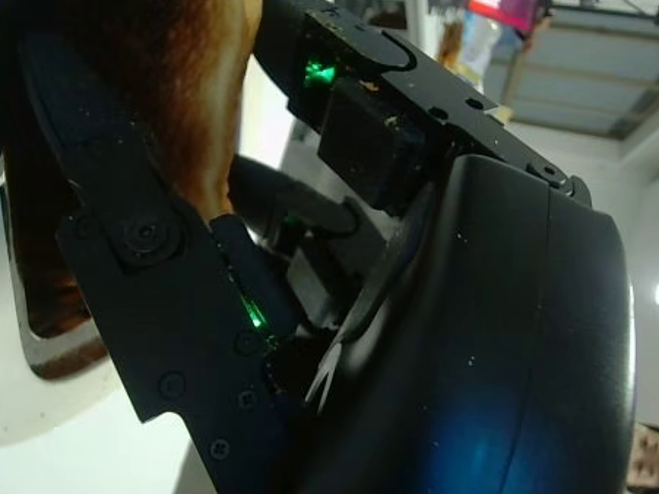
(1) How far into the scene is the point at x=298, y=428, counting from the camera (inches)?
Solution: 2.7
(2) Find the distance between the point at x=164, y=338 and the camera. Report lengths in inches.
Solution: 2.8
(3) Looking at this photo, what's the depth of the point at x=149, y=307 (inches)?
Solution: 2.8
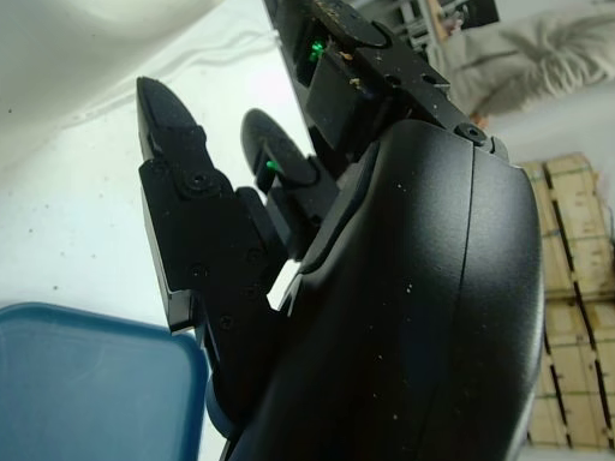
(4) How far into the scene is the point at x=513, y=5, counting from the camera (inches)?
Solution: 92.5
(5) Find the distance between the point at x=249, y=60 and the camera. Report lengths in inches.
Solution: 18.2
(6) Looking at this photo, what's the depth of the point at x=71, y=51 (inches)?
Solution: 3.7
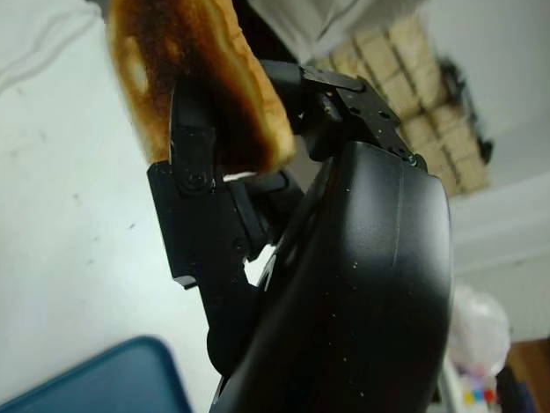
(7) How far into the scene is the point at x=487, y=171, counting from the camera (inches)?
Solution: 91.9
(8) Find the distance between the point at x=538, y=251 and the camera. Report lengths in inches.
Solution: 97.5
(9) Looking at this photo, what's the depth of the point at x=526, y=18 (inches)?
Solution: 67.0
